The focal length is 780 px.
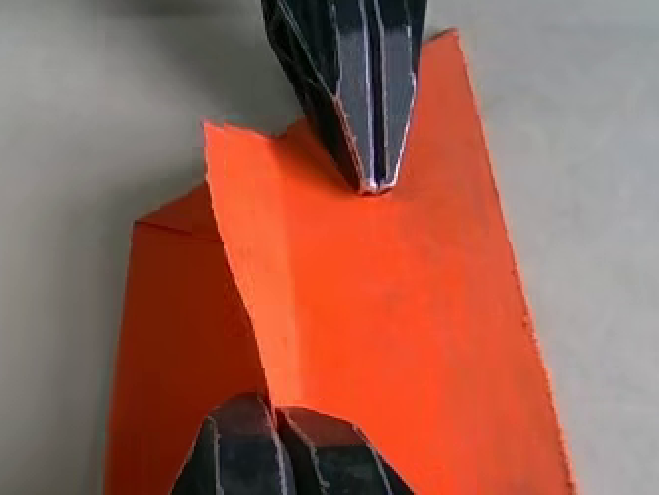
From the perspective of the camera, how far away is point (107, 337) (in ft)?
0.413

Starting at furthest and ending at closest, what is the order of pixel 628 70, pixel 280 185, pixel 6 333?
pixel 628 70 > pixel 280 185 > pixel 6 333

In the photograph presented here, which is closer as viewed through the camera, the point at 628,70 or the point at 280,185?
the point at 280,185

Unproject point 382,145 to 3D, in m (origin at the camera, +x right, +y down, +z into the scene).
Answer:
(0.010, -0.019, 0.156)

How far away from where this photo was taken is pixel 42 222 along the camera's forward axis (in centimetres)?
14.0

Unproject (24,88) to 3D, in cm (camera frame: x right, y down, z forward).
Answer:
(-6.5, -3.4, 16.2)

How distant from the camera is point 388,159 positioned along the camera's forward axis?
15.6 centimetres

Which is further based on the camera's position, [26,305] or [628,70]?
[628,70]

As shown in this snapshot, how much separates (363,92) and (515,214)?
1.50 inches

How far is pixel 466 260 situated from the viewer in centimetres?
14.9

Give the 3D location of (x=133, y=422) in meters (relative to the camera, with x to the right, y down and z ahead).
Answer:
(-0.030, 0.027, 0.115)

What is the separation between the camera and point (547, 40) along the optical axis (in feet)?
0.644

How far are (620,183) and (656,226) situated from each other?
0.041 feet

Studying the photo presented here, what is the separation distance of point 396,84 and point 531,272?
0.045 metres

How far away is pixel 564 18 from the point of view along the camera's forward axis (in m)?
0.203

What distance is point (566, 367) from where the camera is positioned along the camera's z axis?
0.136 meters

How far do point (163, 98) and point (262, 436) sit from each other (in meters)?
0.107

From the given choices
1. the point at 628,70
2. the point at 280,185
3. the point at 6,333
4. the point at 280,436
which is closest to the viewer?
the point at 280,436

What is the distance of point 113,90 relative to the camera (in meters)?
0.166

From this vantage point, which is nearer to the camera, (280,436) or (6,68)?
(280,436)

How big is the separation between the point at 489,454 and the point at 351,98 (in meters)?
0.071

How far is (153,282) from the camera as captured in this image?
13.3 centimetres

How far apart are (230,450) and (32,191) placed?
3.54 inches
